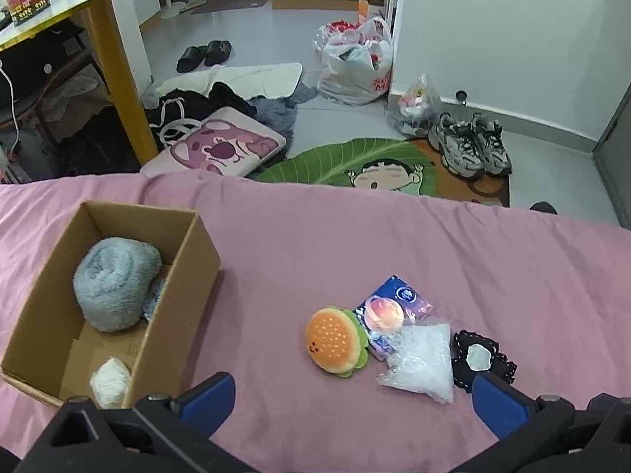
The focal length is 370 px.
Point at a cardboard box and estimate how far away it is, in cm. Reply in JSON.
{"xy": [54, 351], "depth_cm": 28.1}
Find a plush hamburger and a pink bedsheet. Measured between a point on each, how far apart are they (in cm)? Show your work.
Plush hamburger: at (335, 338), depth ≈ 31.8 cm
Pink bedsheet: at (584, 305), depth ≈ 37.3 cm
Difference in the image plane ≈ 28.9 cm
Depth difference = 37.3 - 31.8 = 5.5 cm
Distance = sqrt(difference in the image plane^2 + depth difference^2) = sqrt(28.9^2 + 5.5^2) = 29.4 cm
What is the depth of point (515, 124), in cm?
125.7
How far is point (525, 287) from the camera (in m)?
0.386
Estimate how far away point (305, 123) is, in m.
1.223
